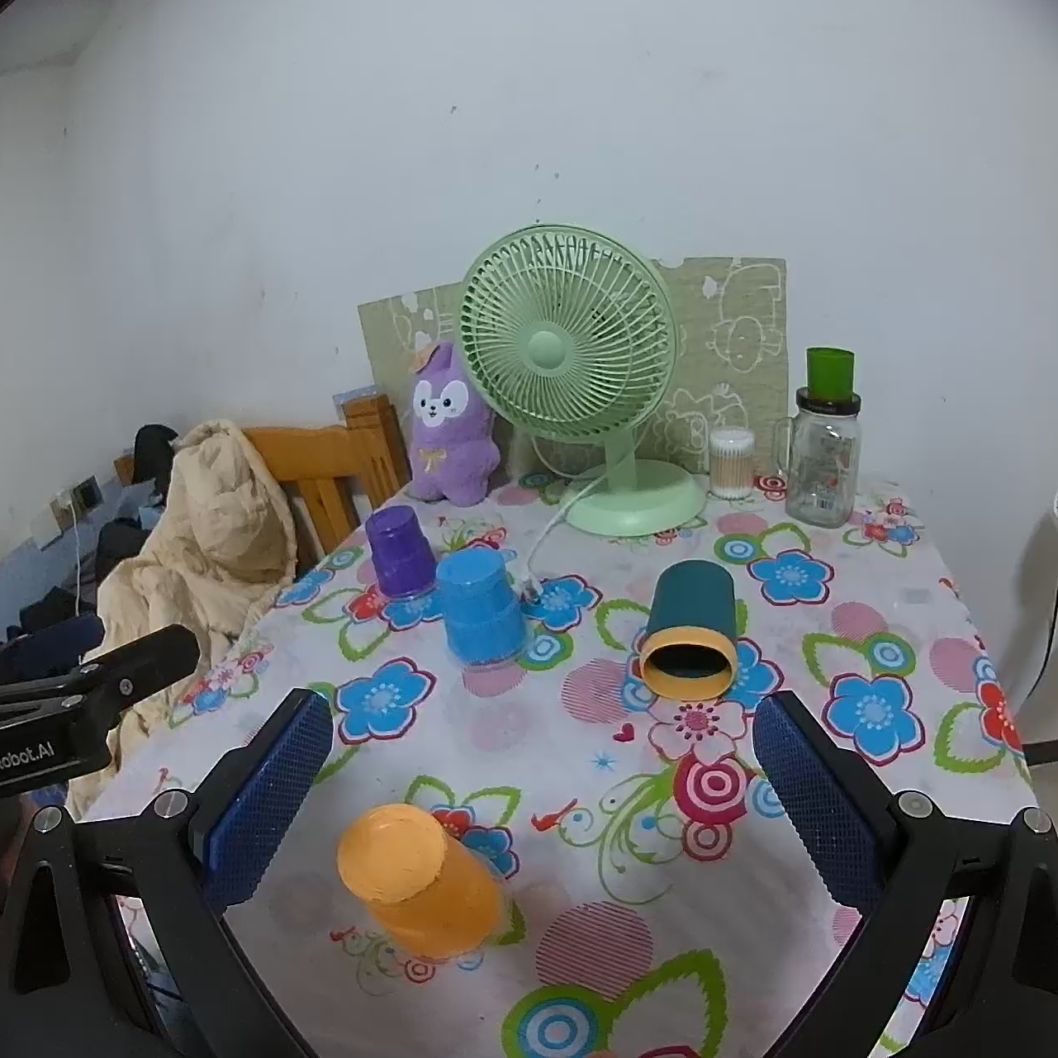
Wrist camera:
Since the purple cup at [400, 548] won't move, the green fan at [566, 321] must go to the left in the image to meet it.
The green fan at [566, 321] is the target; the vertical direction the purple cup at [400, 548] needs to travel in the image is up.
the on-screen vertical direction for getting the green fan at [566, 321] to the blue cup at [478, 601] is down
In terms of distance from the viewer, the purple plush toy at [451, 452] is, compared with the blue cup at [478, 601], farther.
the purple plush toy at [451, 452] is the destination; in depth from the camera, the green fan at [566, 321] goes farther
